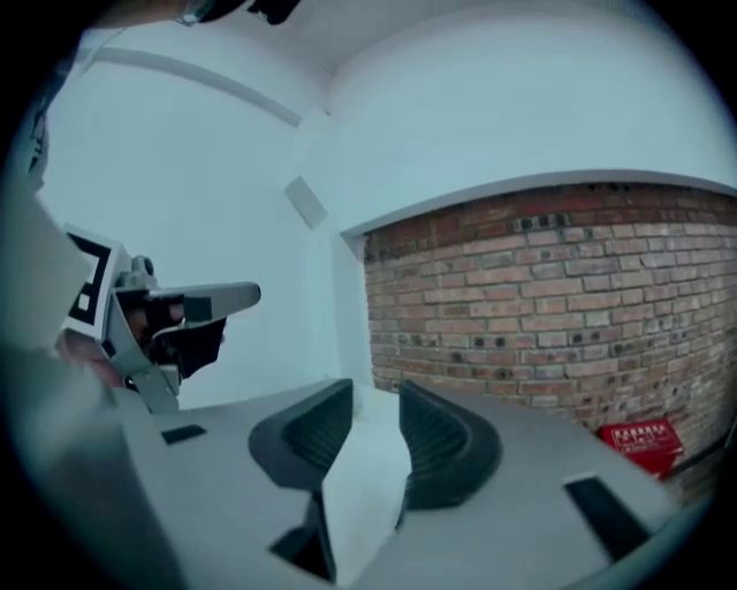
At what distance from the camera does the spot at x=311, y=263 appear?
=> Approx. 81.2 cm.
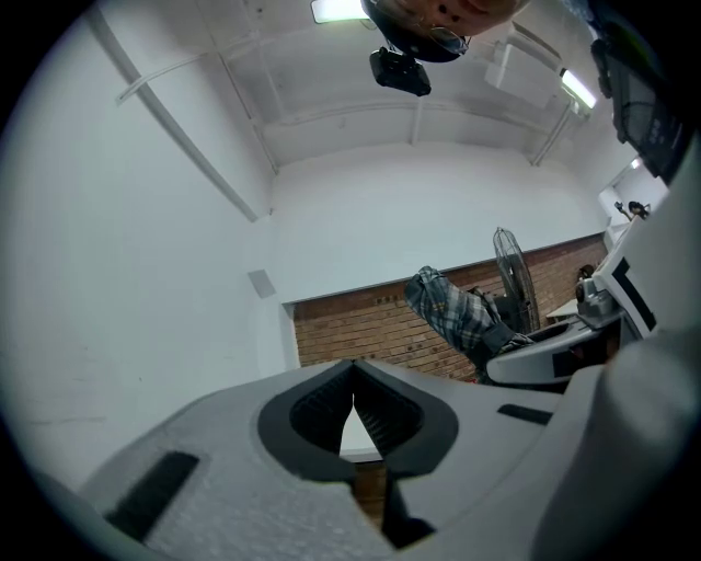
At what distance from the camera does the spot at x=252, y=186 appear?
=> Approx. 119.1 cm.
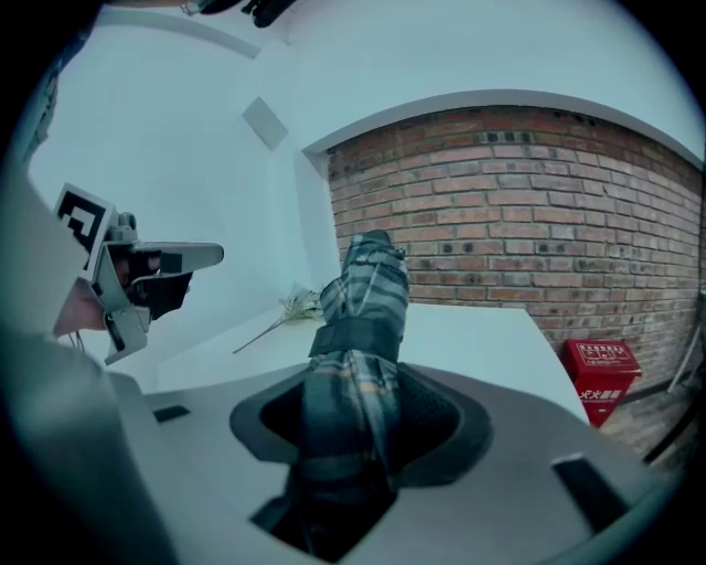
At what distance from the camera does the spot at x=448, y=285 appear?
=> Approx. 62.4 cm.
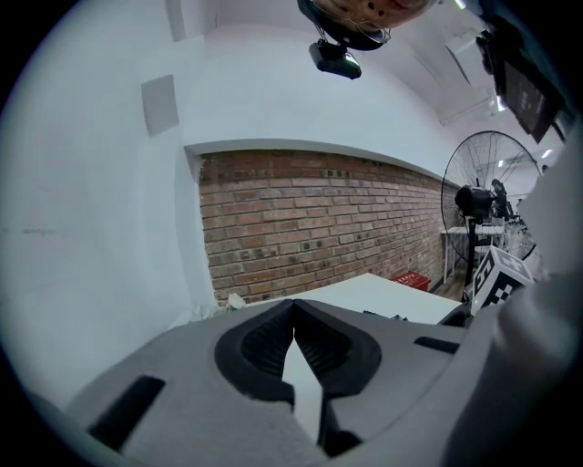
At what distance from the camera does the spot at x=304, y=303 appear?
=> Approx. 9.4 cm.
